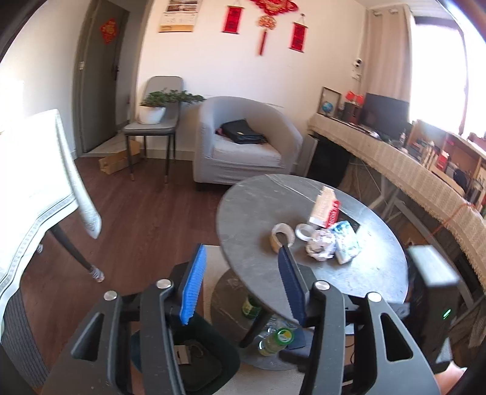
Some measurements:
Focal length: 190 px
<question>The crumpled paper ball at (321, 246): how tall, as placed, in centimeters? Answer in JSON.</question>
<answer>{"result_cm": 4.1}</answer>
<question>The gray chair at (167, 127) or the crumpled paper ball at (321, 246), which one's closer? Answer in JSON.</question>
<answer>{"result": "crumpled paper ball"}</answer>
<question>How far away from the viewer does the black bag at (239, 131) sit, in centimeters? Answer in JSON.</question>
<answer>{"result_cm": 138.0}</answer>
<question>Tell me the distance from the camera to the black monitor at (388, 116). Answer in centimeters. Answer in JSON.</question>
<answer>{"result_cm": 112.9}</answer>
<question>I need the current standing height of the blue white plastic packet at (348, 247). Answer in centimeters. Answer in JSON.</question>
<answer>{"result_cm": 4.6}</answer>
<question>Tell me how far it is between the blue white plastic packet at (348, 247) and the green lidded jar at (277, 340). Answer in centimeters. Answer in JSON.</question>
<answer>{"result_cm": 28.2}</answer>
